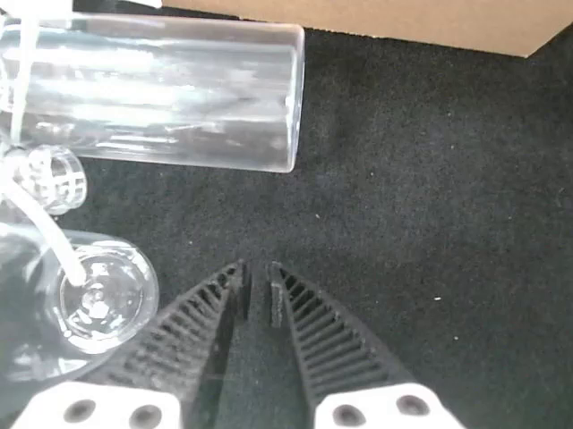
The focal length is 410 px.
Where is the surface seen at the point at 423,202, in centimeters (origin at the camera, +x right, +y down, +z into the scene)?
(5.8, -0.4, 16.7)

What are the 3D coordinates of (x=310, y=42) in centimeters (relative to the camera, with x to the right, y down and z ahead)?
(1.3, -7.2, 17.2)

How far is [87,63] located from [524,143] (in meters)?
0.169

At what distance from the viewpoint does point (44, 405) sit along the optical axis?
7.5cm

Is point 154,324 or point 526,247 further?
point 526,247

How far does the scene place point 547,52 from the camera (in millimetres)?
168

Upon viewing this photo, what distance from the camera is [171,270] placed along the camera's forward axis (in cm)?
16.1

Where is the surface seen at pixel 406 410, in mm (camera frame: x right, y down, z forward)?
(24, 38, 78)

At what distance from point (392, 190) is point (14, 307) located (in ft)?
0.485

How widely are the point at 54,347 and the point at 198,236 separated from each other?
2.48 inches

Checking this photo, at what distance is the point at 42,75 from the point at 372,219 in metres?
0.132

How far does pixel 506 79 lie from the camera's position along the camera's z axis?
6.64 inches

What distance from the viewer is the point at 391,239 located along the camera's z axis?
6.52 inches

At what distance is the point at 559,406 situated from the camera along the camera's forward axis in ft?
0.517

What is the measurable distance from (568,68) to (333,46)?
9.7 centimetres

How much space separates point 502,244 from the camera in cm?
16.4

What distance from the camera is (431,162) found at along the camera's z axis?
16.8 centimetres

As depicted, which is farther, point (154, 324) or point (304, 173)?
point (304, 173)

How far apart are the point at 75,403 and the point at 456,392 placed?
0.459 ft

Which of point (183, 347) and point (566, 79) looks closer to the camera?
point (183, 347)

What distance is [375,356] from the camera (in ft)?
0.297
